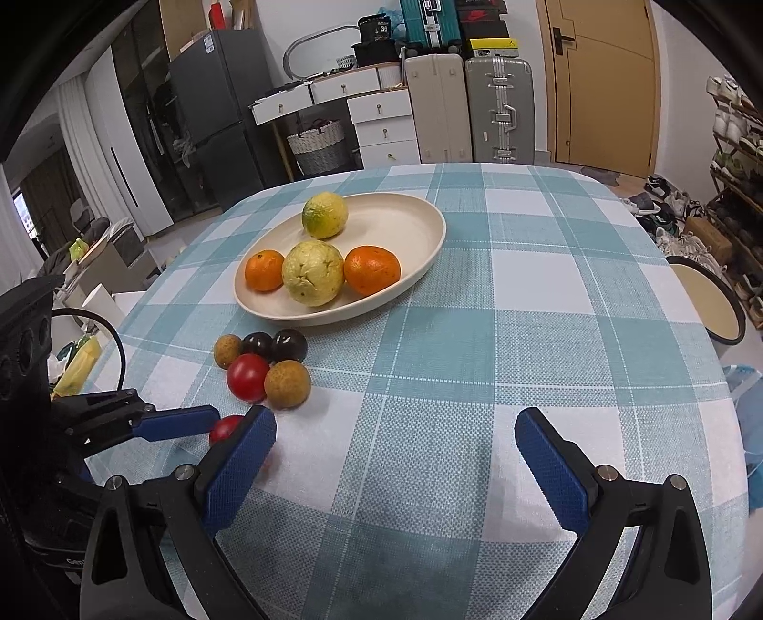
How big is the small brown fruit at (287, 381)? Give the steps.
Actual span ~ 2.8 cm
Edge pixels: (282, 361), (293, 407)
Span in pixels = sqrt((293 - 282)**2 + (407 - 361)**2) = 47 px
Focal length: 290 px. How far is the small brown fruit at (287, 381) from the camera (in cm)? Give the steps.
Depth = focal length * actual span / span in pixels = 290 * 2.8 / 47 = 17.3 cm
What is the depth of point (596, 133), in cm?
140.3
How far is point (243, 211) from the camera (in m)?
0.492
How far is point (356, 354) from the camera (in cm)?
19.6
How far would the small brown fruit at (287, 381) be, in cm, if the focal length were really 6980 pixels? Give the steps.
Depth = focal length * actual span / span in pixels = 6980 * 2.8 / 47 = 415.8 cm
